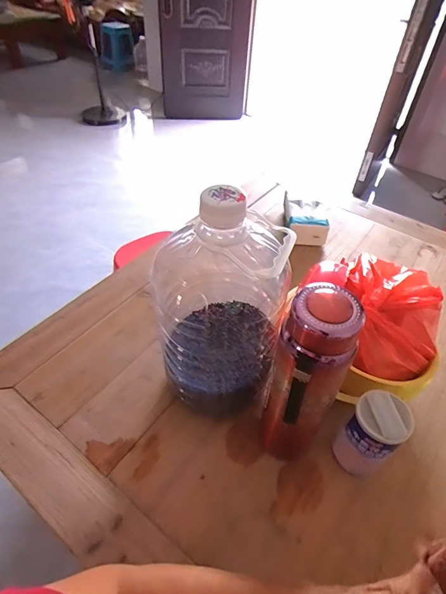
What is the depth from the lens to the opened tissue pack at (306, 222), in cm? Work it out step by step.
Edge pixels: (285, 191), (323, 246)
Physical size across the line of sight ≈ 15.9 cm
Size in pixels = √((323 - 285)² + (246 - 191)²) = 67 px
Focal length ≈ 370 px
Distance = focal length · physical size / size in pixels = 370 · 15.9 / 67 = 87.8 cm
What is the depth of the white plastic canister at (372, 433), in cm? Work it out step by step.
Edge pixels: (397, 396), (349, 473)
Physical size across the line of sight ≈ 11.9 cm
Size in pixels = √((397 - 349)² + (473 - 396)²) = 91 px
Distance = focal length · physical size / size in pixels = 370 · 11.9 / 91 = 48.4 cm
